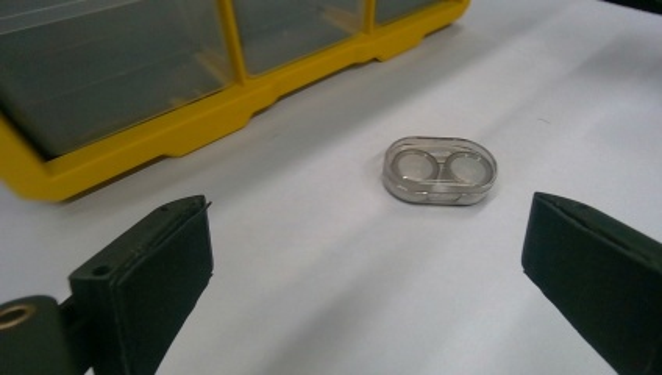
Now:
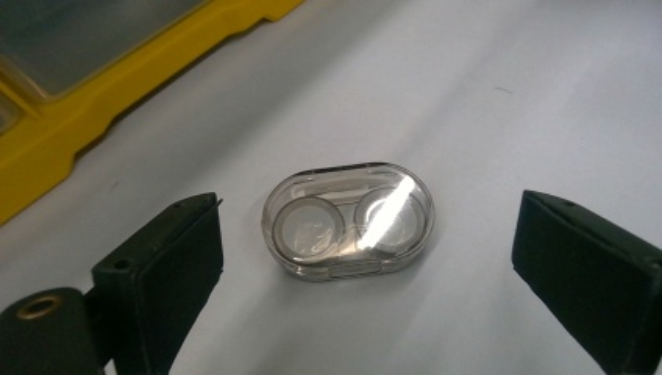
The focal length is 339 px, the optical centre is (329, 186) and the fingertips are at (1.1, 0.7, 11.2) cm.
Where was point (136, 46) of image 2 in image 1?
[302, 56]
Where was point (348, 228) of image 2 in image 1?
[440, 170]
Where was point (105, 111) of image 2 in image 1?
[277, 91]
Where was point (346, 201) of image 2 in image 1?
[439, 156]
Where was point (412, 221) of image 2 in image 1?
[483, 171]
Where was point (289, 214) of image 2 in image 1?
[402, 157]
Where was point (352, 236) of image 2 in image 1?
[442, 174]
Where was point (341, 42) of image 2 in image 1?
[427, 80]
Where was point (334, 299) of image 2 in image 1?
[425, 216]
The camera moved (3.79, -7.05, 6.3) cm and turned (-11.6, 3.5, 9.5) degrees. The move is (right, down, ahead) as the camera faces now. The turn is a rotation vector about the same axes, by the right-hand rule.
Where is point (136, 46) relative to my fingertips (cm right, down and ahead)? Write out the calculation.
Same point in image 1: (302, 56)
Lens distortion: small
Without the rotation = (302, 56) rotated by (11.6, -3.5, -9.5) degrees = (247, -23)
Shift in x = 247 - 136 = 111 px
Pixels from centre = 247 - 329 = -82 px
Depth = (focal length * move right - pixels from centre * move ahead) / shift = (339 * 3.79 - (-82) * 6.3) / 111 = (1284.81 - (-516.6)) / 111 = 1801.41 / 111 = 16.2 cm
Right of the camera = (x - centre x) * depth / focal length = (136 - 329) * 16.2 / 339 = -9.2 cm
Down from the camera = (y - centre y) * depth / focal length = (46 - 186) * 16.2 / 339 = -6.7 cm
From the fingertips = (right, down, depth) - fingertips = (-9.2, -6.7, 16.2) - (1.1, 0.7, 11.2) = (-10.3, -7.4, 5.0) cm
Between the fingers? no
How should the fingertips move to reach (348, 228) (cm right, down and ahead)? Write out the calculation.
Same point in image 1: (440, 170)
Lens distortion: small
Without the rotation = (440, 170) rotated by (11.6, -3.5, -9.5) degrees = (411, 84)
Shift in y = 84 - 228 = -144 px
Pixels from centre = 84 - 186 = -102 px
Depth = (focal length * move down - pixels from centre * move ahead) / shift = (339 * (-7.05) - (-102) * 6.3) / (-144) = (-2389.95 - (-642.6)) / (-144) = -1747.35 / (-144) = 12.1 cm
Right of the camera = (x - centre x) * depth / focal length = (348 - 329) * 12.1 / 339 = 0.7 cm
Down from the camera = (y - centre y) * depth / focal length = (228 - 186) * 12.1 / 339 = 1.5 cm
From the fingertips = (right, down, depth) - fingertips = (0.7, 1.5, 12.1) - (1.1, 0.7, 11.2) = (-0.4, 0.8, 0.9) cm
Between the fingers? maybe
